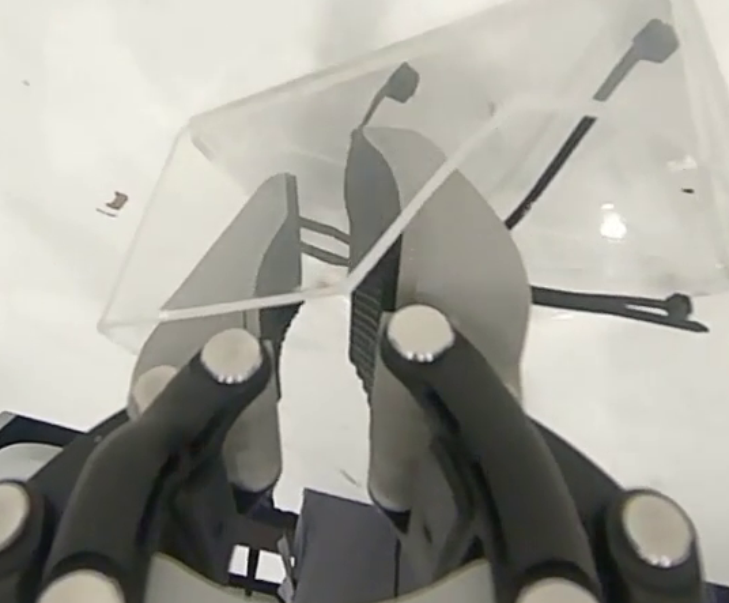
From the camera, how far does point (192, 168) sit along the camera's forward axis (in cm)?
12.6

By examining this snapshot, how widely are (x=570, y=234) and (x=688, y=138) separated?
1.25 inches

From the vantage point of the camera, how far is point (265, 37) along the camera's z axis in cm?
9.9

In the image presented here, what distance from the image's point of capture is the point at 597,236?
134mm

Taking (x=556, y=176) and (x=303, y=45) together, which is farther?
(x=556, y=176)

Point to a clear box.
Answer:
(630, 177)

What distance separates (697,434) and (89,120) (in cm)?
20.1

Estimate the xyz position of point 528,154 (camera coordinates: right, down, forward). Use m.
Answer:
(0.031, -0.026, 0.117)

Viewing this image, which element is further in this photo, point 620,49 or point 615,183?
point 615,183

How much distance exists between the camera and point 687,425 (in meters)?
0.213

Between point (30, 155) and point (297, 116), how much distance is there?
0.063 m

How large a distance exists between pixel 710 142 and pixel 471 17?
0.048 m

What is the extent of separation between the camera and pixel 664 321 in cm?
15.5

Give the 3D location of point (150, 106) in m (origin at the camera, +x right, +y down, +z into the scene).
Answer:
(-0.038, -0.036, 0.116)

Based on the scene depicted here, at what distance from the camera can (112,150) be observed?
0.128 meters

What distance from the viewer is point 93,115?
0.390ft

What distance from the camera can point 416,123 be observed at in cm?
11.3
